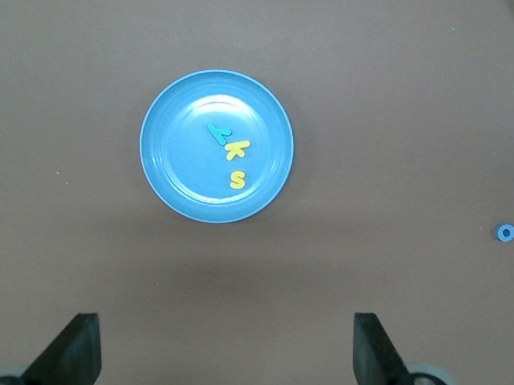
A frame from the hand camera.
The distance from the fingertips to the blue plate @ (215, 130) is 0.42 m.
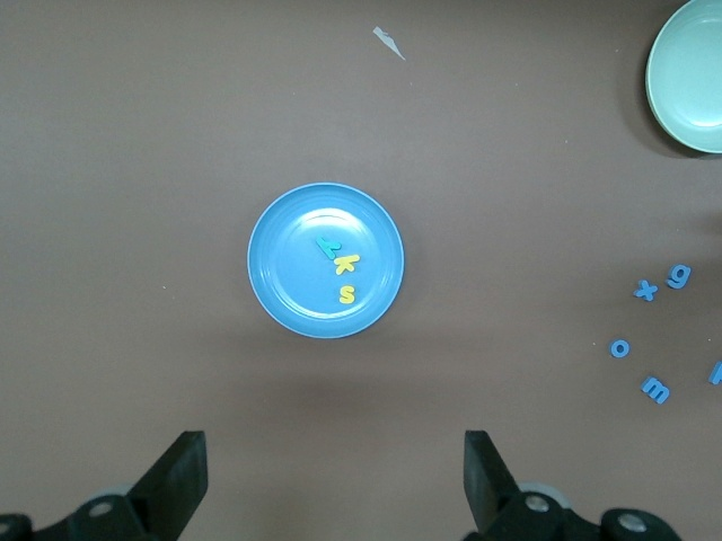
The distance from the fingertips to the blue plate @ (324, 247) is 0.42 m.
